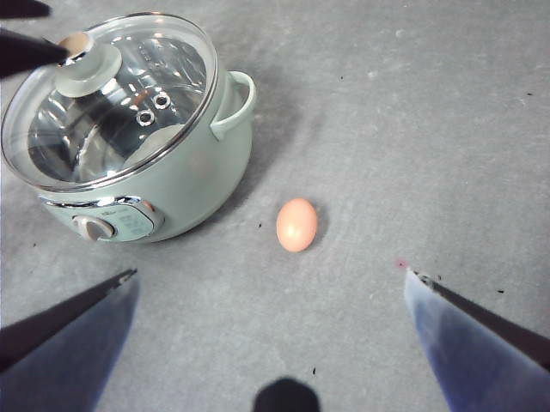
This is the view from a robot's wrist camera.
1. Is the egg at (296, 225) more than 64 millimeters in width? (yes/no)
No
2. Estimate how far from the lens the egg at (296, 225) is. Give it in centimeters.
Approximately 39.1 centimeters
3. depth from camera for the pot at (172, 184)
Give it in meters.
Approximately 0.369 meters
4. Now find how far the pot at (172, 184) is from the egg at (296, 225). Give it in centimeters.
Approximately 12.7 centimeters
